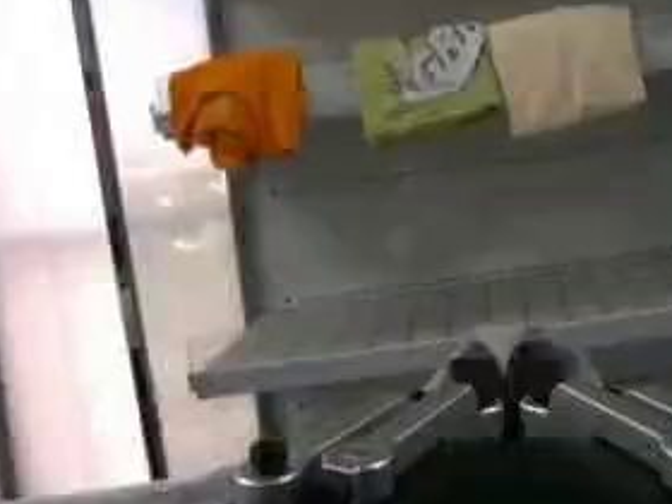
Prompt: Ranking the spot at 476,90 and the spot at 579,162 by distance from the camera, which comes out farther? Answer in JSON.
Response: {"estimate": "spot at 579,162"}

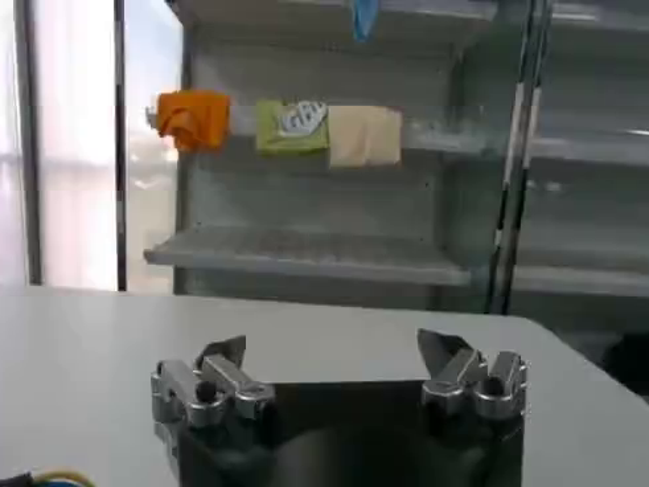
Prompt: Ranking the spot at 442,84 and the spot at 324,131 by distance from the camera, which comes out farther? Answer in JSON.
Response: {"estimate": "spot at 442,84"}

